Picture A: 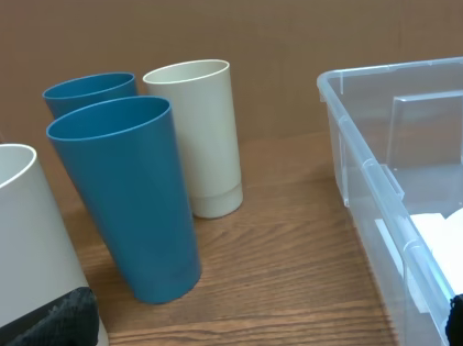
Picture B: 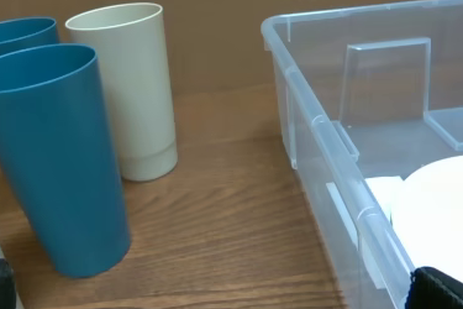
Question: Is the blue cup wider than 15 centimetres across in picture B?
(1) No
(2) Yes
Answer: 1

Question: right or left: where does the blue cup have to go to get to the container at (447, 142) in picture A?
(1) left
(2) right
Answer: 2

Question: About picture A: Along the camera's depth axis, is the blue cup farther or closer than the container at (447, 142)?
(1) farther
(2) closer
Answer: 2

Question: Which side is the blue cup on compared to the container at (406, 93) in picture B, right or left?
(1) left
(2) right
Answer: 1

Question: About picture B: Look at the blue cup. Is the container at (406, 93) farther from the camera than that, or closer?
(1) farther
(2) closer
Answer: 1

